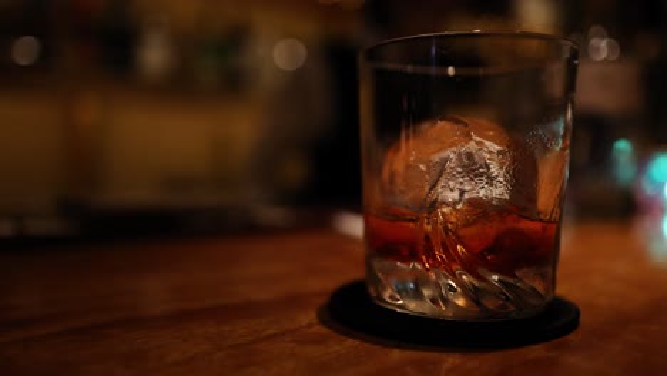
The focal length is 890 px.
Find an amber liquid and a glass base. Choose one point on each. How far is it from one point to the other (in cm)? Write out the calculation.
Amber liquid: at (463, 242), depth ~ 35.1 cm
Glass base: at (458, 291), depth ~ 34.9 cm
Difference in the image plane ~ 1.9 cm
Depth difference = 35.1 - 34.9 = 0.2 cm
Straight-line distance = sqrt(difference in the image plane**2 + depth difference**2) = sqrt(1.9**2 + 0.2**2) = 1.9 cm
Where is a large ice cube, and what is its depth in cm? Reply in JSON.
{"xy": [459, 168], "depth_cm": 35.5}
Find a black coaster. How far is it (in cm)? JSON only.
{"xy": [438, 329], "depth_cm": 33.3}
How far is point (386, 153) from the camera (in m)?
0.380
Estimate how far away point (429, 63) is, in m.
0.370
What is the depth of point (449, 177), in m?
0.356
